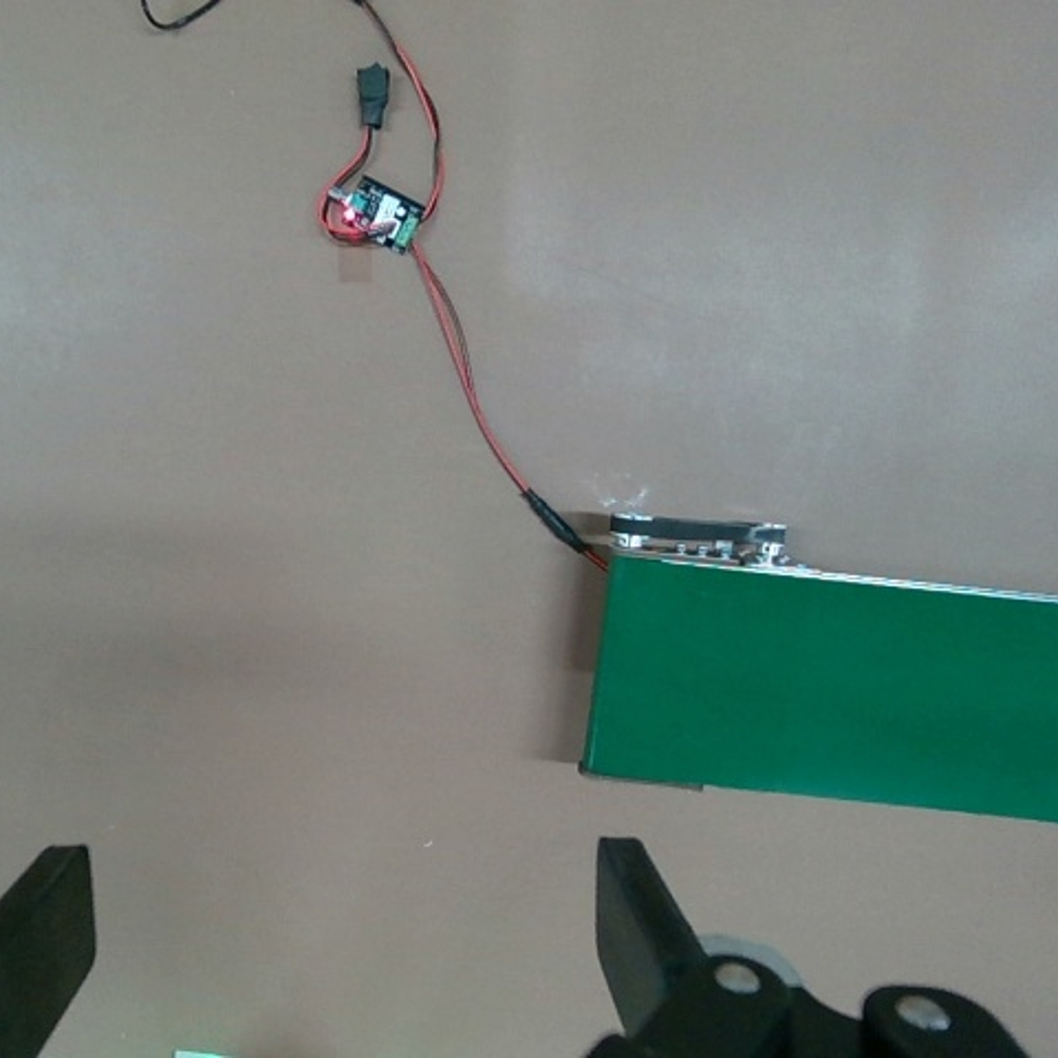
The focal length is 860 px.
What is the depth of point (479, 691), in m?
0.638
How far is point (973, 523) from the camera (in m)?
0.599
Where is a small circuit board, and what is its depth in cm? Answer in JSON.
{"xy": [380, 210], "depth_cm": 57.8}
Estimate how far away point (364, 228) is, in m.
0.581
